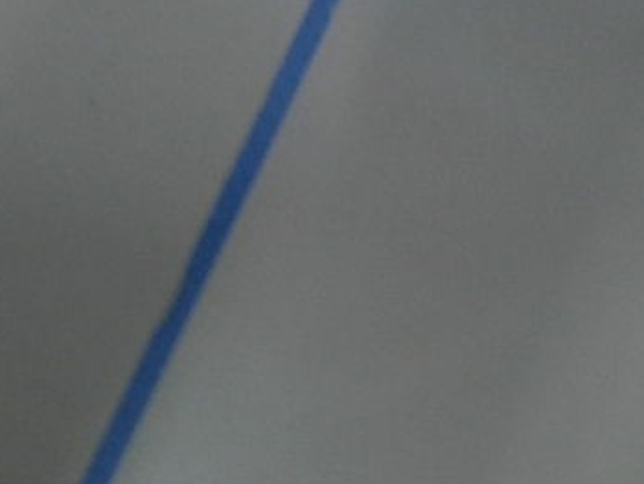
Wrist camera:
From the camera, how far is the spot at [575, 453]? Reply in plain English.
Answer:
Relative to the camera, the spot at [575, 453] sits at a depth of 12.8in.
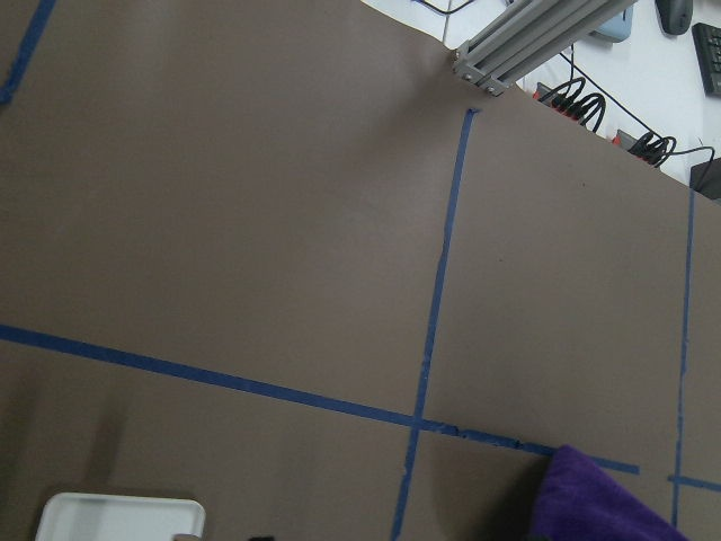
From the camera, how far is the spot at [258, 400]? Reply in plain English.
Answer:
Relative to the camera, the spot at [258, 400] sits at a depth of 16.9in.
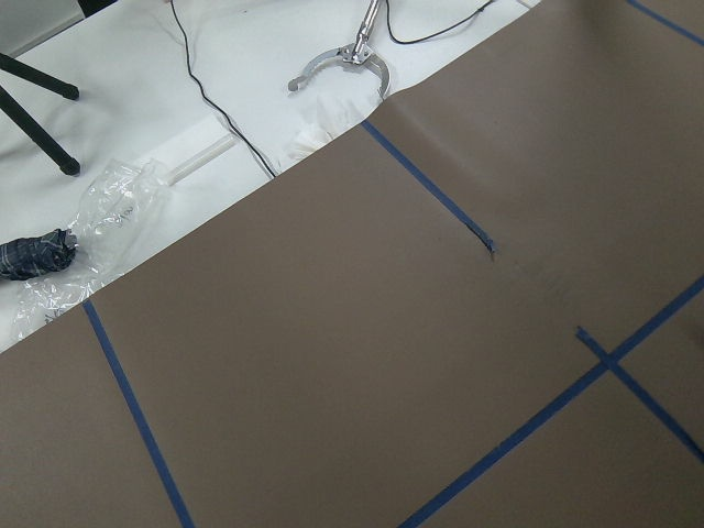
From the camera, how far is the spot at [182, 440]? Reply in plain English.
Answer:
Relative to the camera, the spot at [182, 440] sits at a depth of 19.8in.
